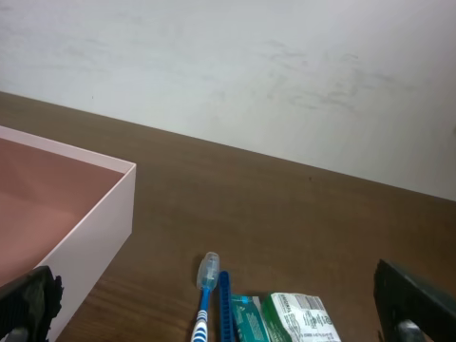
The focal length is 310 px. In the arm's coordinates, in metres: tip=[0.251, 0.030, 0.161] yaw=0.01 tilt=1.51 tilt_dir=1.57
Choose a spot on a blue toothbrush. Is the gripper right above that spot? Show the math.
Blue toothbrush: pixel (209, 265)
Spot straight below the gripper: below the picture
Gap right in the picture ≈ 0.033 m
Gap up in the picture ≈ 0.162 m
Picture right, in the arm's axes = (cos(yaw), sin(yaw)) = (cos(0.01), sin(0.01)) = (1.000, 0.010)
Picture up, in the arm's axes = (-sin(yaw), cos(yaw)) = (-0.010, 1.000)
Move = gap right · picture right + gap up · picture up = 0.033 · (1.000, 0.010) + 0.162 · (-0.010, 1.000) = (0.031, 0.162) m
New position = tip + move = (0.251, 0.030) + (0.031, 0.162) = (0.282, 0.192) m
Distance to move = √(0.031² + 0.162²) = 0.165 m
Lined up (within 0.02 m)? 0.165 ≥ 0.02, so no
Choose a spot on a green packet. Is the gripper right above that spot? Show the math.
Green packet: pixel (249, 324)
Spot straight below the gripper: below the picture
Gap right in the picture ≈ 0.069 m
Gap up in the picture ≈ 0.105 m
Picture right, in the arm's axes = (cos(yaw), sin(yaw)) = (cos(0.01), sin(0.01)) = (1.000, 0.010)
Picture up, in the arm's axes = (-sin(yaw), cos(yaw)) = (-0.010, 1.000)
Move = gap right · picture right + gap up · picture up = 0.069 · (1.000, 0.010) + 0.105 · (-0.010, 1.000) = (0.068, 0.106) m
New position = tip + move = (0.251, 0.030) + (0.068, 0.106) = (0.319, 0.136) m
Distance to move = √(0.068² + 0.106²) = 0.126 m
Lined up (within 0.02 m)? 0.126 ≥ 0.02, so no
